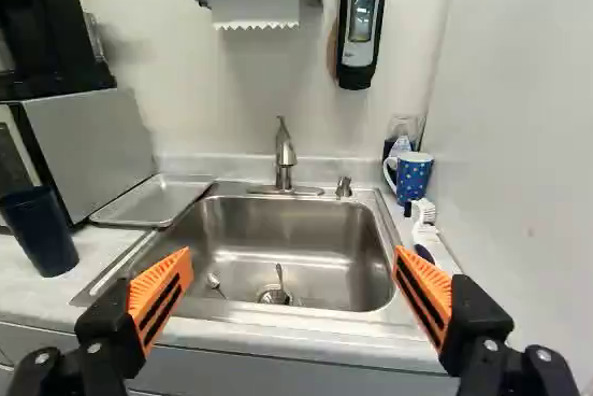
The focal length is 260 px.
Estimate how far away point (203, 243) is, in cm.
83.1
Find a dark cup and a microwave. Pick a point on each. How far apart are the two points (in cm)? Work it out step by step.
Dark cup: pixel (33, 214), depth ~ 45.4 cm
Microwave: pixel (81, 144), depth ~ 63.6 cm
Difference across the image ~ 17.3 cm
Depth difference = 63.6 - 45.4 = 18.2 cm
Straight-line distance = sqrt(difference across the image**2 + depth difference**2) = sqrt(17.3**2 + 18.2**2) = 25.1 cm
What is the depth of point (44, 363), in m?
0.097
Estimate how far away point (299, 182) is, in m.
0.910
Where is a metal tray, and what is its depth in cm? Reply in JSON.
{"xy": [149, 206], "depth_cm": 77.2}
